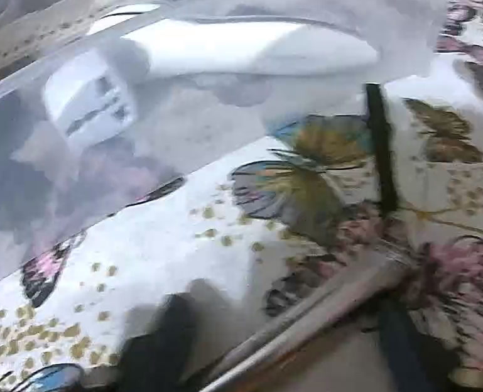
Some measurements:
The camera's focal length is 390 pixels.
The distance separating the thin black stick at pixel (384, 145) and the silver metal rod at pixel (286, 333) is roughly 9.6 centimeters.
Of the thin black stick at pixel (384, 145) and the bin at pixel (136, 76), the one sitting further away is the thin black stick.
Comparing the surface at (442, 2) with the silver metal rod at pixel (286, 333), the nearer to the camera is the silver metal rod at pixel (286, 333).
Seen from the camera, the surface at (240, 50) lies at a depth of 12.7 centimeters.
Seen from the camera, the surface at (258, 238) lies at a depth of 14.0 centimeters.
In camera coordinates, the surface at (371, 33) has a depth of 15.3 centimeters.
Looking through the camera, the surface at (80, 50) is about 9.5 centimeters away.
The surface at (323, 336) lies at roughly 11.6 centimeters from the camera.
